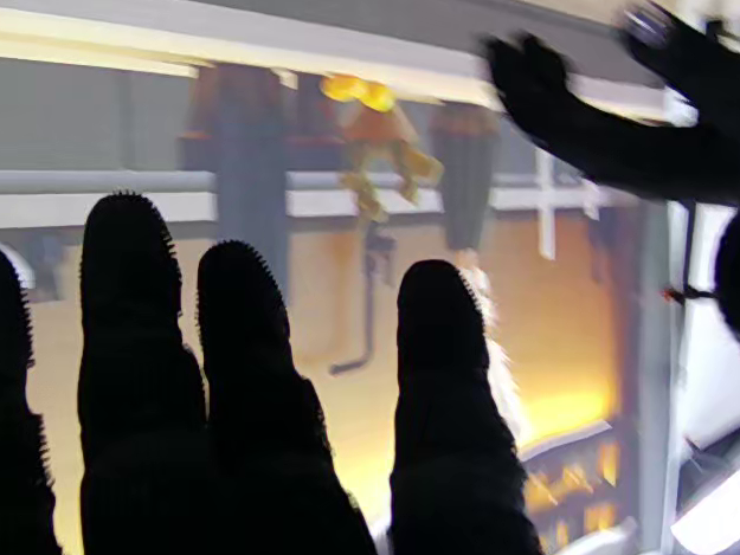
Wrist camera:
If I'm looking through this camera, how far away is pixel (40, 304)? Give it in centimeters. Its depth is about 48.7 centimeters.
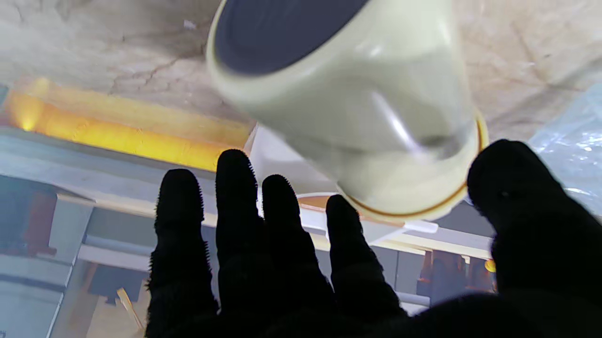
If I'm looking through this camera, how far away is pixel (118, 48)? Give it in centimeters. Its depth is about 20.4 centimeters.
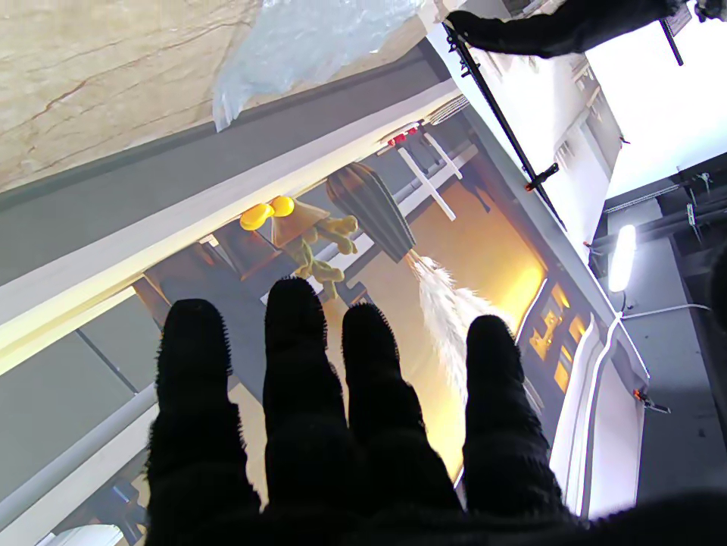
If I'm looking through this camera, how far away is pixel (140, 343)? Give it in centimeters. Its depth is about 45.6 centimeters.
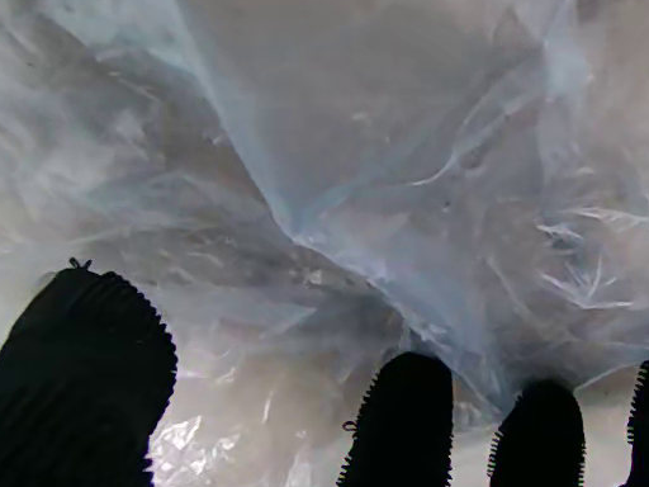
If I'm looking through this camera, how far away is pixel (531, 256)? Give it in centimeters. Its depth is about 10.9 centimeters.
